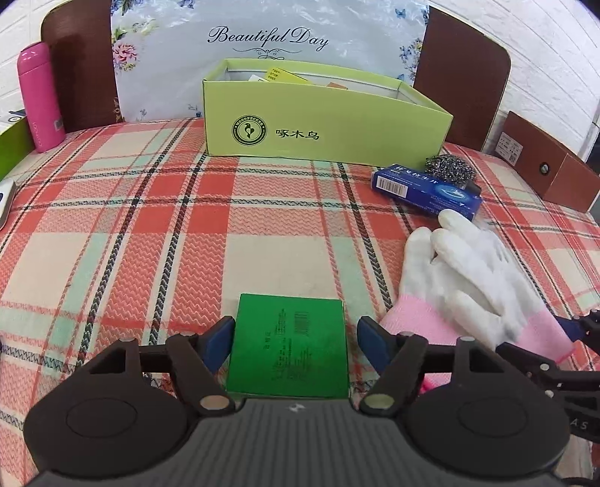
How far is point (x=361, y=251) from point (x=128, y=54) in cm? Roughly is fine. Reply in plain English. 43cm or so.
Is point (x=309, y=207) at a shallower depth than point (x=485, y=123)? Write 1 for yes and 0 for no. 1
nearer the camera? point (x=431, y=63) or point (x=507, y=228)
Reply in plain English. Point (x=507, y=228) sits closer.
Pick the nearer of point (x=361, y=251) and point (x=128, y=54). Reply in plain English. point (x=361, y=251)
Depth estimate for point (x=519, y=236), please. (Unit: cm) Roughly is fine. Reply in plain English. Looks like 28cm.
need distance point (x=507, y=228) to point (x=431, y=63)
(Unit: cm) Roughly is fine. Reply in plain English. Close to 29cm.
Please give distance of point (x=309, y=207) from point (x=519, y=236). (Unit: cm) Roughly is fine. Reply in plain English. Approximately 28cm.
